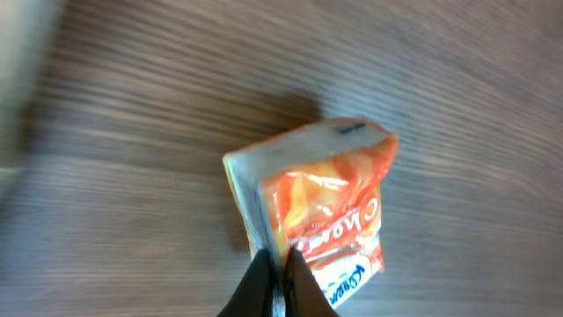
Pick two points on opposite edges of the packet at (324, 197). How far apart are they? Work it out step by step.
True size ≈ 6.6 cm
Edges: (303, 127), (353, 291)
Size in the image = sqrt((353 - 303)^2 + (291 - 127)^2) = 171 px
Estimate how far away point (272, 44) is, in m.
0.099
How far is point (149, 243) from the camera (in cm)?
11.0
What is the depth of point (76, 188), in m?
0.094
